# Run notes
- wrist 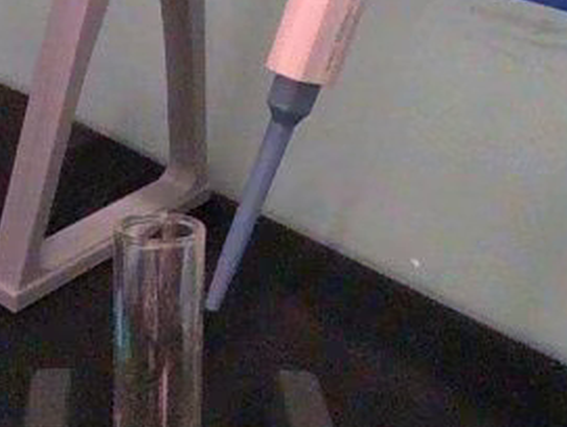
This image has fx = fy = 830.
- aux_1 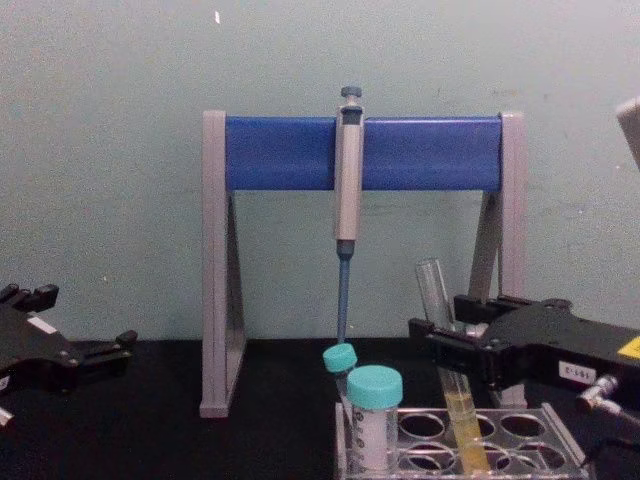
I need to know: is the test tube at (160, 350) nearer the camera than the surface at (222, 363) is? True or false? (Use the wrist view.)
True.

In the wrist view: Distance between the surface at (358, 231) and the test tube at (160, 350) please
35.9 centimetres.

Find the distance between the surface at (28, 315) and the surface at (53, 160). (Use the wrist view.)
8.2 centimetres.

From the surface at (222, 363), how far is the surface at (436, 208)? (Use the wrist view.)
14.7 centimetres.

